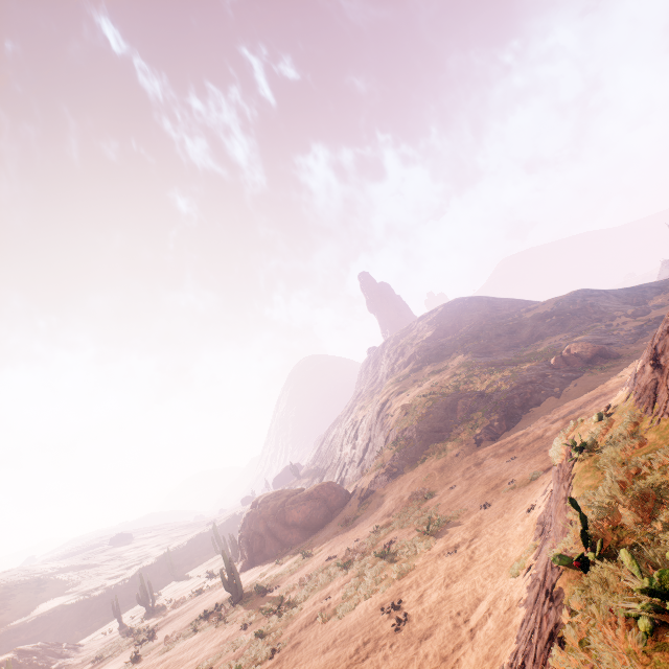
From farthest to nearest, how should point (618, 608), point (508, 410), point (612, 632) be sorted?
point (508, 410) → point (618, 608) → point (612, 632)

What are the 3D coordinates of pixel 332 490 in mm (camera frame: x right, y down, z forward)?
(-147, 14651, 31359)

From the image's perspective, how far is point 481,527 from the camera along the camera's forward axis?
12930 millimetres

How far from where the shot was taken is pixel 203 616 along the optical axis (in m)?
20.8

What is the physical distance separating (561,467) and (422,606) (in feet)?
18.7

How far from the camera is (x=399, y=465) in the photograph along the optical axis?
1166 inches

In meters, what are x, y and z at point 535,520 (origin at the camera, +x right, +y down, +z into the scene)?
(6.31, 5.82, 10.48)

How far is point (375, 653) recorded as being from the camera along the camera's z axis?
8797 millimetres

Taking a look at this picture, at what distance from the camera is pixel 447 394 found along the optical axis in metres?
36.7

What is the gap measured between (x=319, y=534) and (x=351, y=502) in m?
3.80

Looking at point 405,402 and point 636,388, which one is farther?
point 405,402

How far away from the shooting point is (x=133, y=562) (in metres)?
64.8

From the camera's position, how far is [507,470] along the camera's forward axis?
59.2ft

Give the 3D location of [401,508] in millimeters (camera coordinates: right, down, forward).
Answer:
(4393, 11341, 21797)

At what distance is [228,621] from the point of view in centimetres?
1788

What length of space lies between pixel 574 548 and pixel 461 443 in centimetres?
2546

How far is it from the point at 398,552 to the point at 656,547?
13.4m

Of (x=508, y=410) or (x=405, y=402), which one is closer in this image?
(x=508, y=410)

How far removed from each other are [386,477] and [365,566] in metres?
14.4

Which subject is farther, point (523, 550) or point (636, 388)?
point (523, 550)

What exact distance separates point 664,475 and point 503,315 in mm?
66375

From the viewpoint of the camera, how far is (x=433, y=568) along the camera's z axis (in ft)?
38.5

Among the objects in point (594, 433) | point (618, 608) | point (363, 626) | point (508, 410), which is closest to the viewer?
point (618, 608)
